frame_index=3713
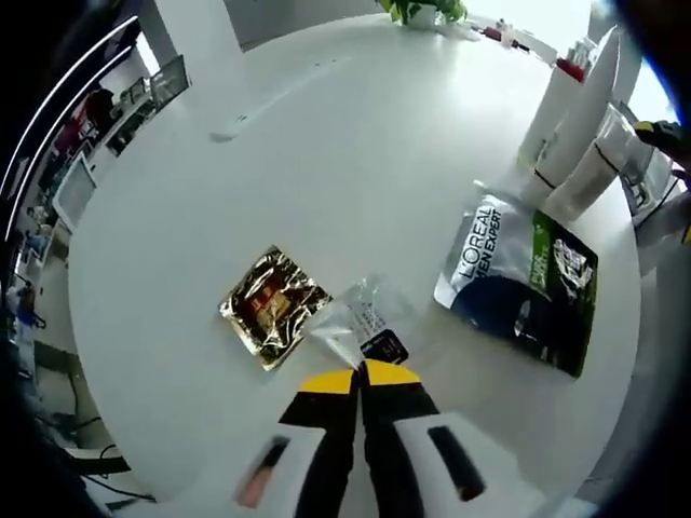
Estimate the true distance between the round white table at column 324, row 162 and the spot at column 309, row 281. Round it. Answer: about 11 cm
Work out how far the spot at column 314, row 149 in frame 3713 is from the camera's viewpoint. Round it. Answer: about 19 cm
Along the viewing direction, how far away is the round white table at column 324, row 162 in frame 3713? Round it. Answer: about 19 cm
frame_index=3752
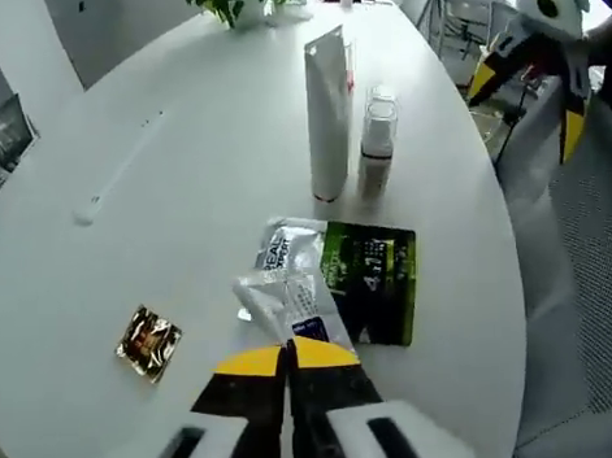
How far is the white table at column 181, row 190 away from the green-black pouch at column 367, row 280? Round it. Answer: about 26 cm
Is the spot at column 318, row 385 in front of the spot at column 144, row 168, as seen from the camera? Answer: yes
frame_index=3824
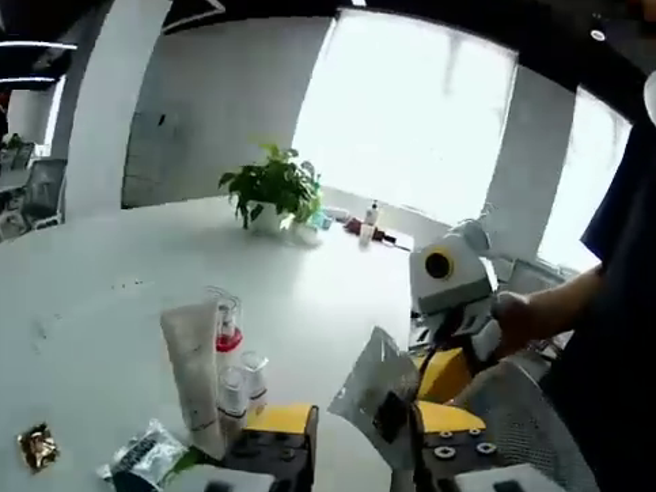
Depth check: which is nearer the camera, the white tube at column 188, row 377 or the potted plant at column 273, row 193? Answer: the white tube
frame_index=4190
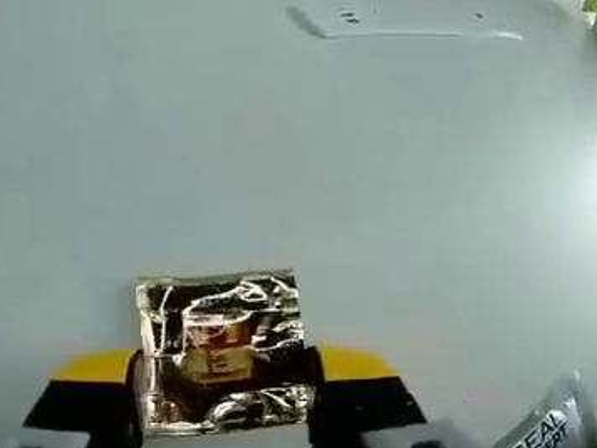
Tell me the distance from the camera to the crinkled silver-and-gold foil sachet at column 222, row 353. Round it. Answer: about 11 cm
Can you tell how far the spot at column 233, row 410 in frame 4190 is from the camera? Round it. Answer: about 11 cm
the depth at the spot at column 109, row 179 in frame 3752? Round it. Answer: about 36 cm
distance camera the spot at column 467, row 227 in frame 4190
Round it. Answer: about 17 cm
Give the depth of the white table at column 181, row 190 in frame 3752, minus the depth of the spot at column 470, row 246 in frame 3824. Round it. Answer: 9 cm
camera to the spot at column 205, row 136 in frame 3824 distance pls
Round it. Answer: about 267 cm
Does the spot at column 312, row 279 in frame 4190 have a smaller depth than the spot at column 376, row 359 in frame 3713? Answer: no
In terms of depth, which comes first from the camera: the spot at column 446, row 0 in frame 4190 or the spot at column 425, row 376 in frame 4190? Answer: the spot at column 425, row 376 in frame 4190
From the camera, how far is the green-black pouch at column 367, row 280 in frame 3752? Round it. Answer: about 25 cm
